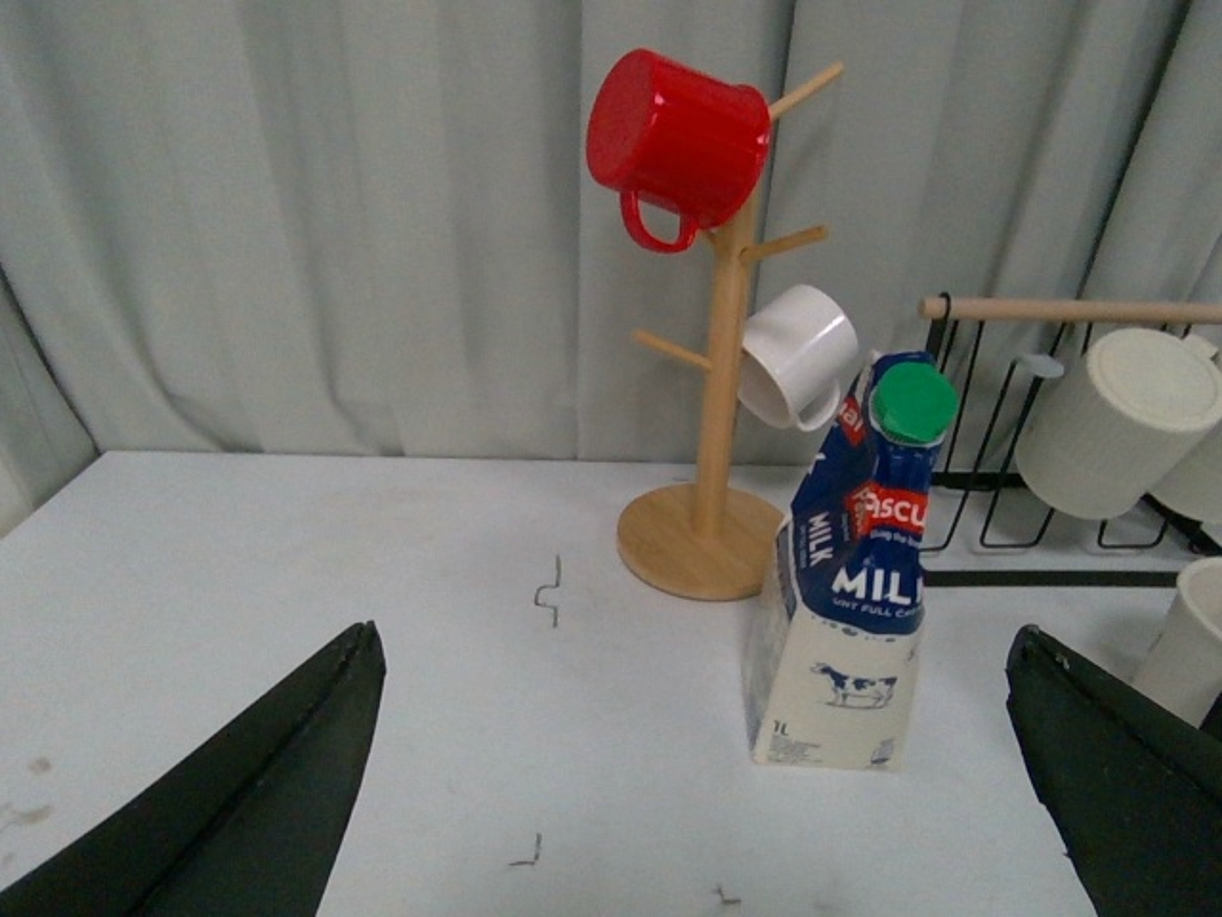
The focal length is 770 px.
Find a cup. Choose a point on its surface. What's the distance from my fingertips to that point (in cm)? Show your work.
Where the fingertips would meet: at (677, 631), depth ≈ 10.2 cm
Cup: at (676, 138), depth ≈ 35.6 cm
Forward = object depth - fingertip depth = 35.6 - 10.2 = 25.4 cm
Right of the fingertips ≈ 2.2 cm
Down from the fingertips ≈ -17.7 cm
Straight-line distance = sqrt(forward^2 + right^2 + down^2) = sqrt(25.4^2 + 2.2^2 + (-17.7)^2) = 31.0 cm
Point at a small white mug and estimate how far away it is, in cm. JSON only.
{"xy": [1177, 677], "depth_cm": 37.7}
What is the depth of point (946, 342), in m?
0.541
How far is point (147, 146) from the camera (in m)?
0.481
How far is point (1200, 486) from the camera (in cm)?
47.0
